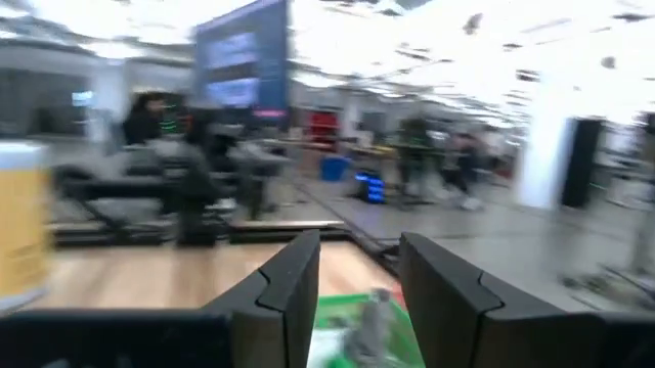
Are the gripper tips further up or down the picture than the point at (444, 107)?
The gripper tips are further down in the picture.

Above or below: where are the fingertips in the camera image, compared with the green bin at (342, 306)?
The fingertips appear above the green bin at (342, 306) in the camera image.

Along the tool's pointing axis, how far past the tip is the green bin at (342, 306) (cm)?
It's 26.2 centimeters.

